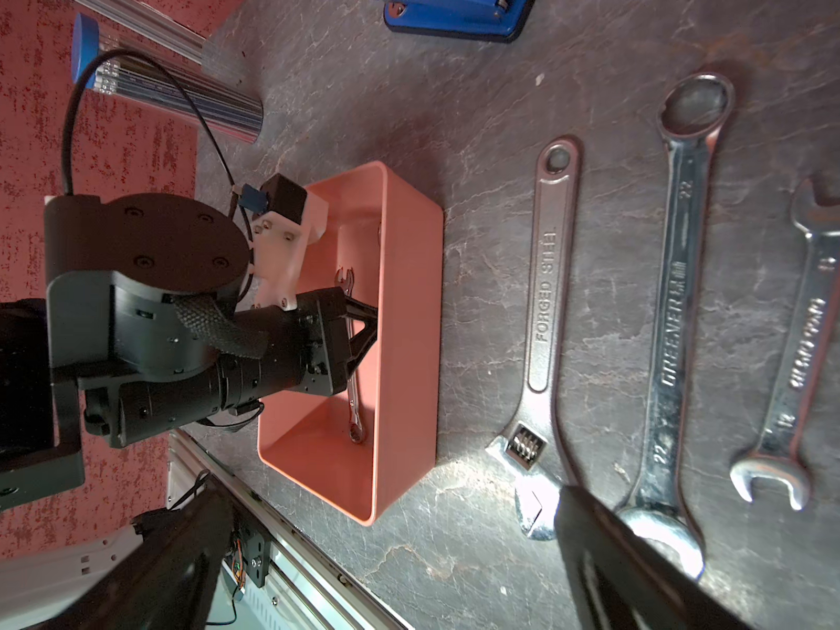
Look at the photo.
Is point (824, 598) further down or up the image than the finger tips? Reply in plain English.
In the image, point (824, 598) appears further down.

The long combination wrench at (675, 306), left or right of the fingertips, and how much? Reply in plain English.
0.161 m right to line up with the long combination wrench at (675, 306).

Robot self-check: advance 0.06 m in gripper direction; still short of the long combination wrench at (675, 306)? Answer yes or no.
yes

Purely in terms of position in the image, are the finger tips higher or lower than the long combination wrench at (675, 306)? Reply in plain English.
In the image, the finger tips appear lower than the long combination wrench at (675, 306).

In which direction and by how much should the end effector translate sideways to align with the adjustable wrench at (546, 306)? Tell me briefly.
From here, 0.108 m right.

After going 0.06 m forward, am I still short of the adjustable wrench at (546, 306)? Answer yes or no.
yes

